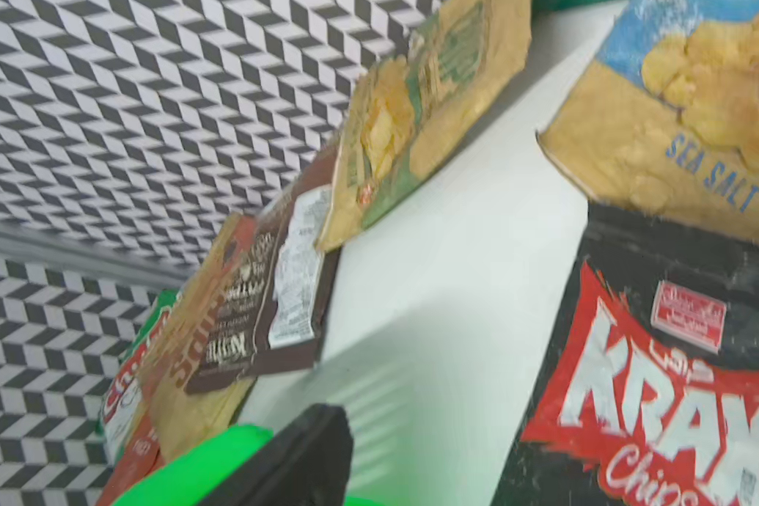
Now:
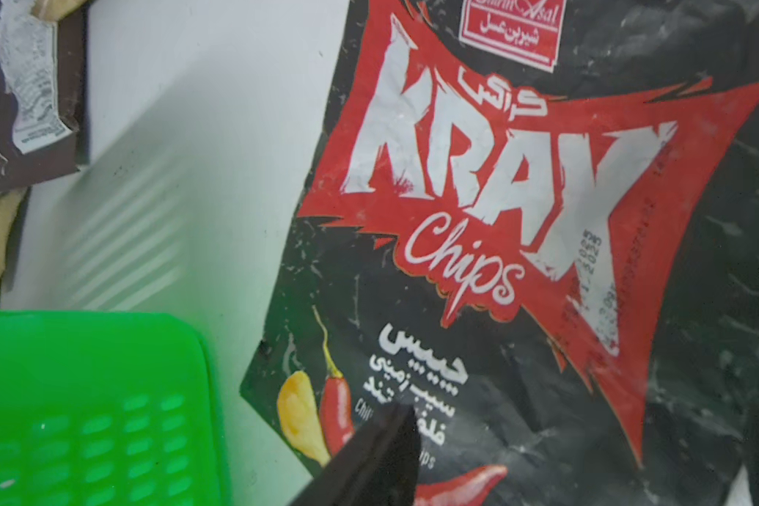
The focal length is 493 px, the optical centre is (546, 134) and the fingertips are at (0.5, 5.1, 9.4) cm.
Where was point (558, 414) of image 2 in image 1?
out of view
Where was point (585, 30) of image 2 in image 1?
[739, 328]
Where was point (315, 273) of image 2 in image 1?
[535, 487]
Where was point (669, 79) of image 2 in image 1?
out of view
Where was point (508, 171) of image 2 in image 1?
[685, 418]
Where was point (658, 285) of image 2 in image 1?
out of view
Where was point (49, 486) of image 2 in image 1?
out of view
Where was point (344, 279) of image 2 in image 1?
[559, 493]
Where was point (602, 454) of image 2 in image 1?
out of view
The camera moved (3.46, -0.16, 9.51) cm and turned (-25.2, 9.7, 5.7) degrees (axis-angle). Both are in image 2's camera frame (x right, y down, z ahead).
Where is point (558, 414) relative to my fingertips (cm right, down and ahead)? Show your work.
Same point in image 1: out of view, so can't triangulate
Depth by eye ≈ 12.0 cm
Right of the camera ≈ 0.3 cm
Down from the camera ≈ 6.4 cm
From the fingertips = (right, down, depth) - fingertips = (0.3, 6.4, 12.0) - (0.5, 5.1, 9.4) = (-0.2, 1.3, 2.6) cm
Between the fingers? no
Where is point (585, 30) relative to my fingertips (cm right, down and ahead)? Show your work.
Same point in image 1: (739, 328)
Lens distortion: small
Corrected for the turn = (739, 328) rotated by (25.2, -9.7, -5.7) degrees = (645, 84)
Shift in x = 645 - 585 = 60 px
Pixels from centre = 645 - 546 = 99 px
Depth = (focal length × move right - pixels from centre × move ahead) / shift = (493 × 3.46 - 99 × 9.51) / 60 = (1705.78 - 941.49) / 60 = 764.29 / 60 = 12.7 cm
Right of the camera ≈ 1.0 cm
Down from the camera ≈ -2.5 cm
From the fingertips = (right, down, depth) - fingertips = (1.0, -2.5, 12.7) - (0.5, 5.1, 9.4) = (0.5, -7.6, 3.3) cm
Between the fingers? no
